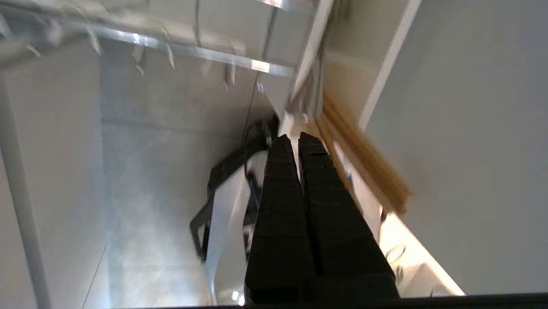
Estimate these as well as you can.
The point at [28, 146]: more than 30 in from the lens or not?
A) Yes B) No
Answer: B
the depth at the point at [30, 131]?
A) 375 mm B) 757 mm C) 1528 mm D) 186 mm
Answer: A
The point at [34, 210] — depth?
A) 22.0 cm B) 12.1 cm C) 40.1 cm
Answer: C
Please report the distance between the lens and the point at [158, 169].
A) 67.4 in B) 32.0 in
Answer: B
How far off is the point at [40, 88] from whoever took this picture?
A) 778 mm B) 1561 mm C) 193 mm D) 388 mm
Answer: D
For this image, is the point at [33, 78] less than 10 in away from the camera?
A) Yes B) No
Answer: B
